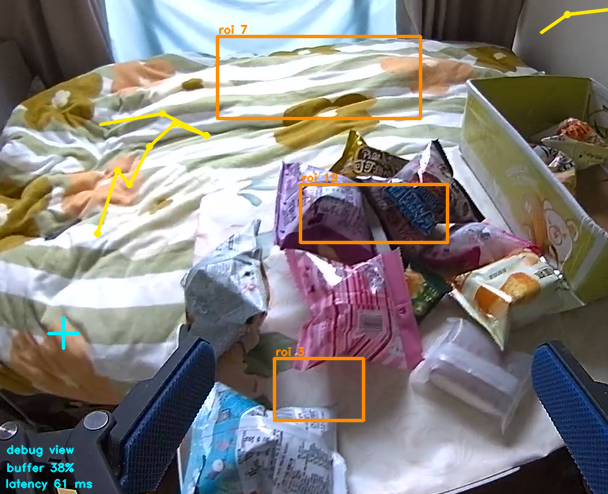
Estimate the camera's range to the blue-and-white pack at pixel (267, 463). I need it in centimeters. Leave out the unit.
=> 25.4
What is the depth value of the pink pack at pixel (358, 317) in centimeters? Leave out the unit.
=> 32.1
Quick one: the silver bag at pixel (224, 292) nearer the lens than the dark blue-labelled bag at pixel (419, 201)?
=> yes
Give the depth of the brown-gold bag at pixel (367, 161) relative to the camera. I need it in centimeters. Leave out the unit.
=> 46.8
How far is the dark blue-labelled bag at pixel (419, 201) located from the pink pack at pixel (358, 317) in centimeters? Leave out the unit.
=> 15.3
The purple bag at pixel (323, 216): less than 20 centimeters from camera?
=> no
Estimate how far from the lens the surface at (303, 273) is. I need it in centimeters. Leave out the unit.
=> 36.1
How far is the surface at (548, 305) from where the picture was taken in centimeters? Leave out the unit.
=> 31.1
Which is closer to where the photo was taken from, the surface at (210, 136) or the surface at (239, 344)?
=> surface at (239, 344)
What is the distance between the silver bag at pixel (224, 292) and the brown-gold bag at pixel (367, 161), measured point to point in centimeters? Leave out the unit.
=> 25.2
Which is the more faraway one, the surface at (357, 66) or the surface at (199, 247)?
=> surface at (357, 66)
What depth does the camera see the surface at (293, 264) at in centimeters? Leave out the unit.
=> 36.6
